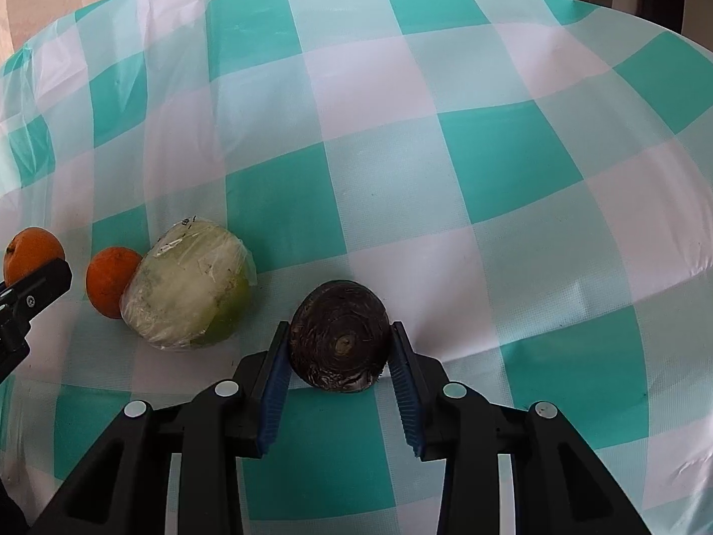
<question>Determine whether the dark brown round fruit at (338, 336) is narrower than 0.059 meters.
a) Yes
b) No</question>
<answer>a) Yes</answer>
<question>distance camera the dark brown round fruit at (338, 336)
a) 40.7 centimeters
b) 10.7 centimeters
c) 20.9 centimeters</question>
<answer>b) 10.7 centimeters</answer>
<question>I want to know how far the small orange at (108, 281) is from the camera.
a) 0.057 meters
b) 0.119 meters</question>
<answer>b) 0.119 meters</answer>
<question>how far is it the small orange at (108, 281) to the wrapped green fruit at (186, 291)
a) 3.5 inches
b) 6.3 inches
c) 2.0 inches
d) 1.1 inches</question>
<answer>c) 2.0 inches</answer>
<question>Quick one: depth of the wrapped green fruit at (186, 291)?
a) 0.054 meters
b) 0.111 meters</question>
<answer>b) 0.111 meters</answer>
